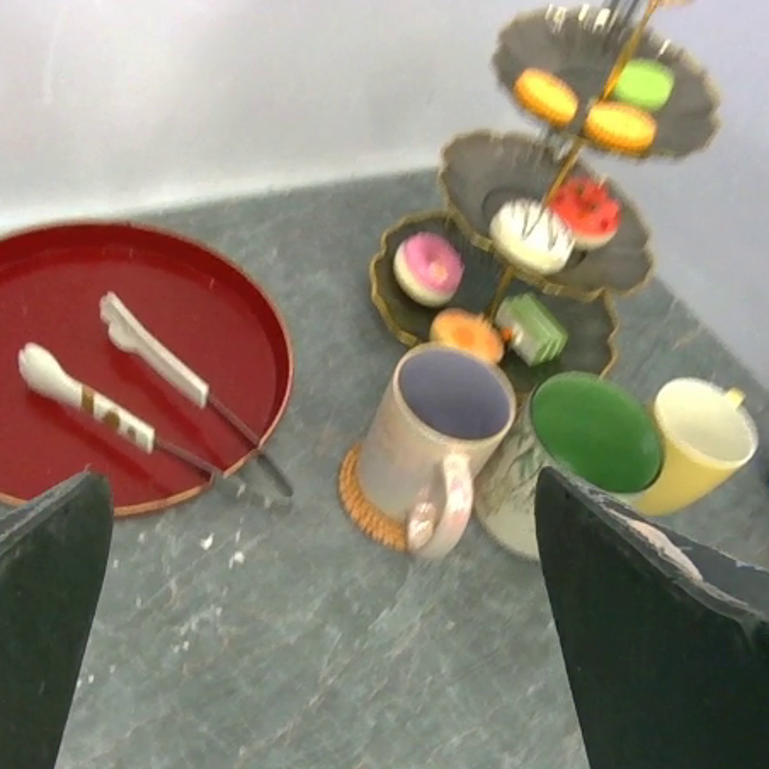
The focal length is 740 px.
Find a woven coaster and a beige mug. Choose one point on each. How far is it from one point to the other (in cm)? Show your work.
Woven coaster: pixel (390, 535), depth ≈ 55.5 cm
Beige mug: pixel (451, 381), depth ≈ 52.7 cm
Difference in the image plane ≈ 12.2 cm
Depth difference = 55.5 - 52.7 = 2.8 cm
Distance = √(difference in the image plane² + depth difference²) = √(12.2² + 2.8²) = 12.5 cm
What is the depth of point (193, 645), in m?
0.479
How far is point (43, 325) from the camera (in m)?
0.611
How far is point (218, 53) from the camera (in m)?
0.666
